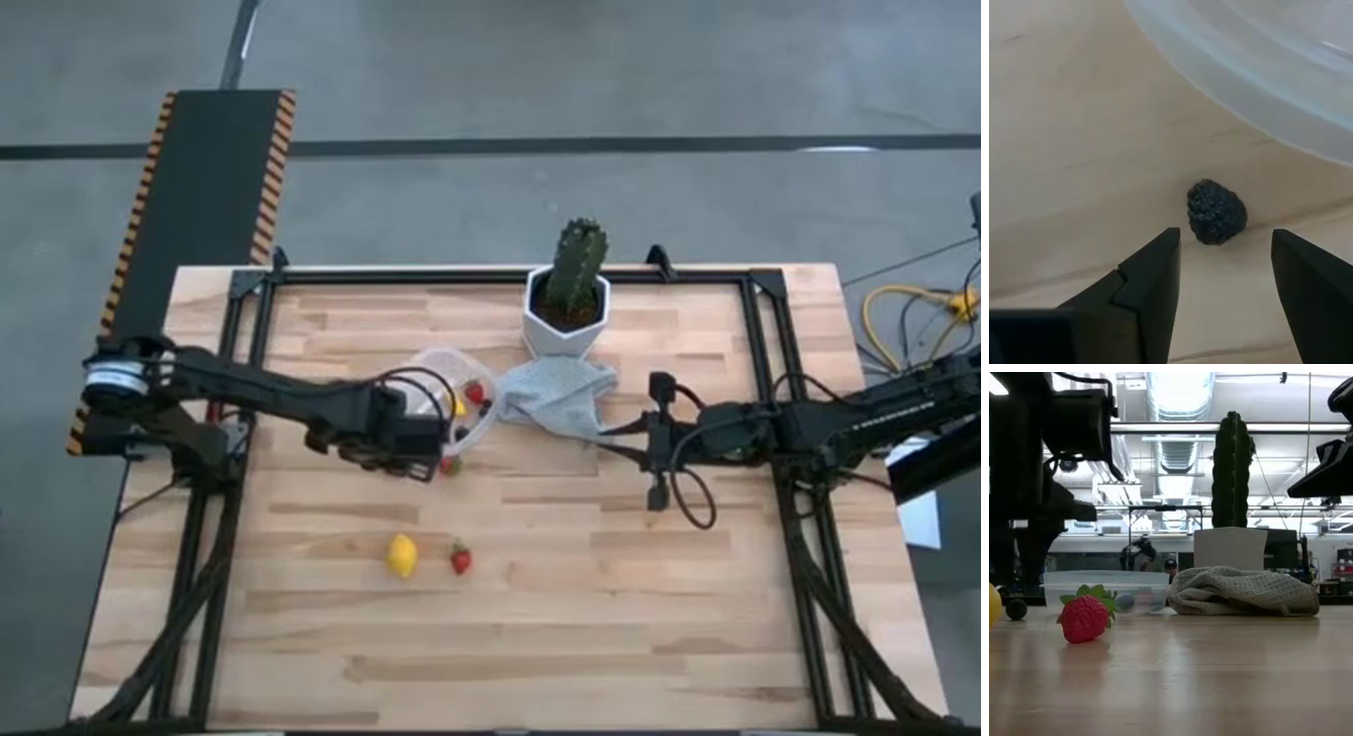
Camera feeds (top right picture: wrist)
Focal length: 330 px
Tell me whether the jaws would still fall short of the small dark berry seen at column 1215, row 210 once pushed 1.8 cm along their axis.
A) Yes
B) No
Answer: A)
